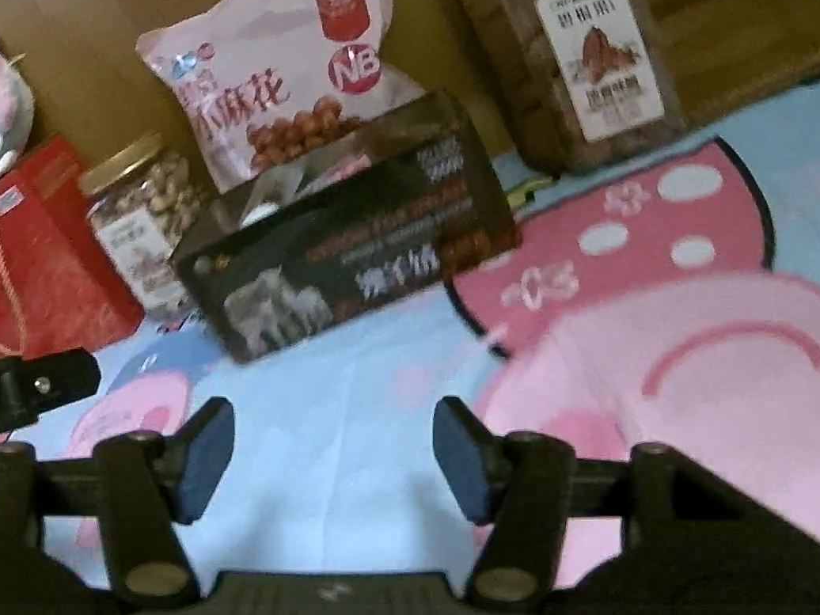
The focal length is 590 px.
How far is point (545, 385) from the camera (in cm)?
23.2
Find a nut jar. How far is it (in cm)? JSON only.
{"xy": [142, 195], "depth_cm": 46.8}
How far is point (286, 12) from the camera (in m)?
0.448
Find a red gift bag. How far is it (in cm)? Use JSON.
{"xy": [19, 267], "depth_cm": 49.9}
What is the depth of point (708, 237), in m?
0.247
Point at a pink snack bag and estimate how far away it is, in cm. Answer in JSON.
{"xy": [274, 74], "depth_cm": 45.0}
